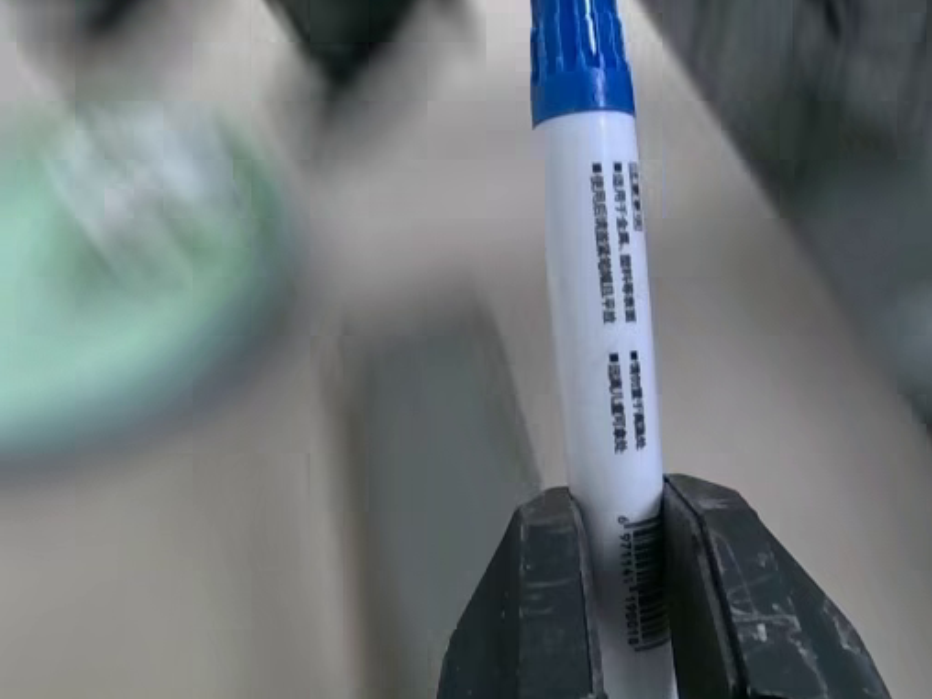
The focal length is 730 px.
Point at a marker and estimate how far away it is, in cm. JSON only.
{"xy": [584, 92], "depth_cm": 8.9}
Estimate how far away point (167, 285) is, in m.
0.293
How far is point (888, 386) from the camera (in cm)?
26.6
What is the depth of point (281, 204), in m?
0.314
